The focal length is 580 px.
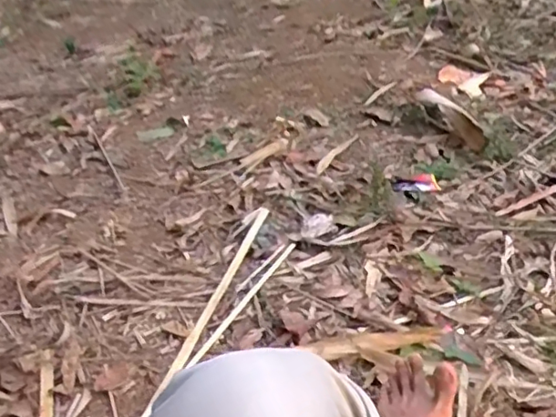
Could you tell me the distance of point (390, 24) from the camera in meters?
2.17

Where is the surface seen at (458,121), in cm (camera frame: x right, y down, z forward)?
(44.8, -21.6, 145.3)

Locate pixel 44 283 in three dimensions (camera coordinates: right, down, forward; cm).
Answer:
(-41.8, 13.5, 104.5)

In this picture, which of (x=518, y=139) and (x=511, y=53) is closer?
(x=518, y=139)

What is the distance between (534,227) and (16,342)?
3.167 ft

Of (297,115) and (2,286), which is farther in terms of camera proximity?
(297,115)

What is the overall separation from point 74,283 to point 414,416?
62.8 cm

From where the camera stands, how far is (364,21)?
227.3 centimetres

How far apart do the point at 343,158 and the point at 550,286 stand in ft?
1.90

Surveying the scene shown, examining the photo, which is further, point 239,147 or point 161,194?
point 239,147

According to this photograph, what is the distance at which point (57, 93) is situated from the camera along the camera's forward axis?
2.05m

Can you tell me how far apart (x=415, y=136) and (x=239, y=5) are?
1.10m

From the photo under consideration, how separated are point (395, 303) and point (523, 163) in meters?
0.57

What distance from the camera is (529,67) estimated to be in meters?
1.77

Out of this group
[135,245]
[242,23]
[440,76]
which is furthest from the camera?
[242,23]

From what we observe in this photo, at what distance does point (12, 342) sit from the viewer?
916 millimetres

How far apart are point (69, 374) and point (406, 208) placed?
720mm

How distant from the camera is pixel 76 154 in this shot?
159.1 centimetres

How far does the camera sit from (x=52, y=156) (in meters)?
1.59

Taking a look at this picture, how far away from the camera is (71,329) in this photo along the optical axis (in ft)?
3.10

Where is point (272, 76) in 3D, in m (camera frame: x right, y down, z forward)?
(-0.016, -0.409, 1.814)

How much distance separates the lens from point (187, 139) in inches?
61.02

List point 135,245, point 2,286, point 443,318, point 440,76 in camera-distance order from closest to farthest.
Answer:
1. point 443,318
2. point 2,286
3. point 135,245
4. point 440,76
